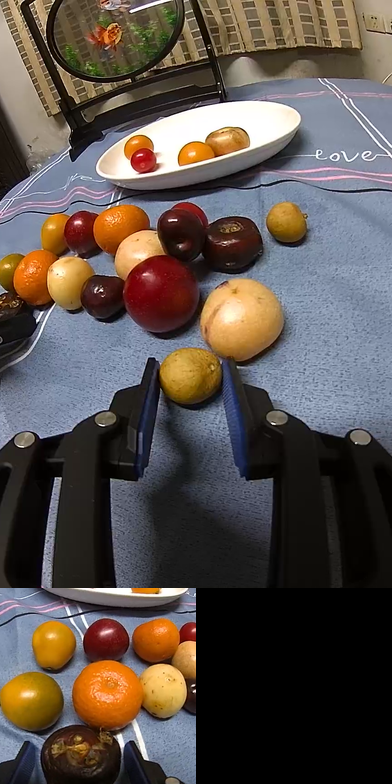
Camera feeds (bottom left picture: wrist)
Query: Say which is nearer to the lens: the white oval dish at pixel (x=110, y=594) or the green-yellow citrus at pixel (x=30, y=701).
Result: the green-yellow citrus
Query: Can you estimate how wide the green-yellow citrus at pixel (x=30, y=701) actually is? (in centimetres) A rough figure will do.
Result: approximately 4 cm
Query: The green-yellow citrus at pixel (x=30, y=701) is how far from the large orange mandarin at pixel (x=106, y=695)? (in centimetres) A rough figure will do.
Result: approximately 4 cm
